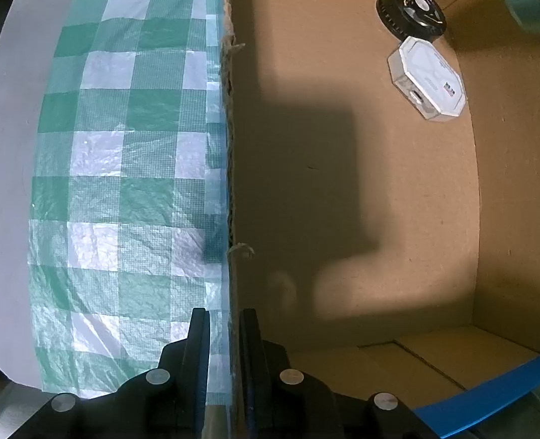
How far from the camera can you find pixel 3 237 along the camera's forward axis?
0.503 ft

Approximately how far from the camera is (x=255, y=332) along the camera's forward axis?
0.330ft

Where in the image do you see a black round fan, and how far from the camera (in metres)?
(409, 14), 0.184 metres

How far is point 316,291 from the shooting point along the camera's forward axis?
0.638ft

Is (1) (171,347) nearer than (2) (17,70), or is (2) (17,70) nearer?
(1) (171,347)

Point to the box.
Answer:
(525,208)

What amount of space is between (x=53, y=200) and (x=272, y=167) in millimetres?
143

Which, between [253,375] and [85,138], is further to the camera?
[85,138]

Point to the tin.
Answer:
[525, 6]

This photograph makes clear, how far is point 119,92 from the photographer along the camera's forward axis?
0.17 meters

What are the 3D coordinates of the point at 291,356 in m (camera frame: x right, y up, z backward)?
(0.016, -0.088, -0.187)

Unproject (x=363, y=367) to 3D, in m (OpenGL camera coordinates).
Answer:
(0.061, -0.089, -0.169)

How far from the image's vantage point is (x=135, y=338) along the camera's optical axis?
0.17 m

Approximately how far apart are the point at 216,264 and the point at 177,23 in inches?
6.68

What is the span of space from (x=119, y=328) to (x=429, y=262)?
226 millimetres

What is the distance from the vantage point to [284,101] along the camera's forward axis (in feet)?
0.63

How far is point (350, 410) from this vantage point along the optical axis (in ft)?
0.23

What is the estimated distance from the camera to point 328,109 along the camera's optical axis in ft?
0.65

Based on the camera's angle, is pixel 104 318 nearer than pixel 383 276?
Yes

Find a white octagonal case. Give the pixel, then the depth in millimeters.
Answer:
[426, 83], 191 millimeters

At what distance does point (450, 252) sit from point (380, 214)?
0.08m
